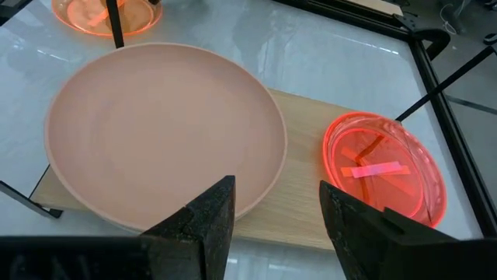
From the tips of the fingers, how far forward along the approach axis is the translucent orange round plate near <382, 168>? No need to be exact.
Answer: ~178 mm
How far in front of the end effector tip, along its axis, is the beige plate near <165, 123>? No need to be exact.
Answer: ~132 mm
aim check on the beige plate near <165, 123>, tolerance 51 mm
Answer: No
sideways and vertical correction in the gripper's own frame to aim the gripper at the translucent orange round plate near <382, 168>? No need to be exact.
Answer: 151 mm right, 80 mm down
